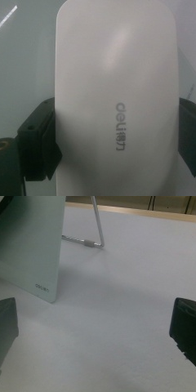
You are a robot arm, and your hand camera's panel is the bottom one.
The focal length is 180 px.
Work out how far the spot at (131,343) is from the camera's viewpoint. Use mm.

167 millimetres.

How far away does the spot at (148,296) sit from the point where this was shot? Use mm.

217 millimetres.

What's the camera's distance to the spot at (191,342)? Use mm.

86 millimetres.

Can you tell if the spot at (113,307) is more than 88 millimetres away from the camera?

Yes.

Please verify whether the lens is less than 400 millimetres from the spot at (142,288).

Yes.

